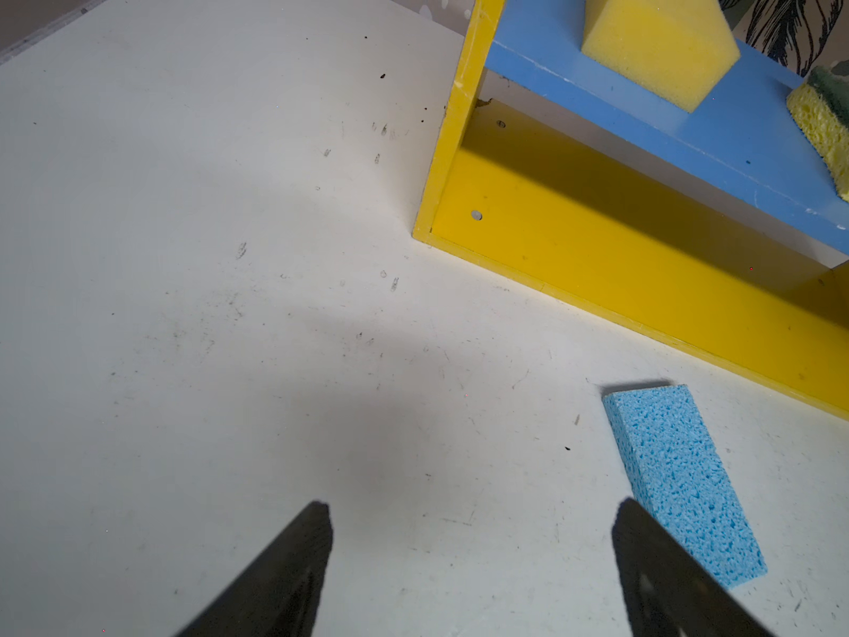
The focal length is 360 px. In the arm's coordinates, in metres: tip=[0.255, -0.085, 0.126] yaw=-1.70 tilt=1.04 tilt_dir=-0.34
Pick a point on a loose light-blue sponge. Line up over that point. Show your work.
Loose light-blue sponge: pixel (679, 479)
Spot straight below the gripper: (396, 526)
Gap right in the picture ≈ 0.189 m
Gap up in the picture ≈ 0.027 m
Picture right, in the arm's axes = (cos(yaw), sin(yaw)) = (cos(-1.70), sin(-1.70)) = (-0.129, -0.992)
Picture up, in the arm's axes = (-sin(yaw), cos(yaw)) = (0.992, -0.129)
Move = gap right · picture right + gap up · picture up = 0.189 · (-0.129, -0.992) + 0.027 · (0.992, -0.129) = (0.002, -0.191) m
New position = tip + move = (0.255, -0.085) + (0.002, -0.191) = (0.257, -0.276) m
Distance to move = √(0.002² + (-0.191)²) = 0.191 m
Lined up before the move (within 0.02 m)? 0.191 ≥ 0.02, so no
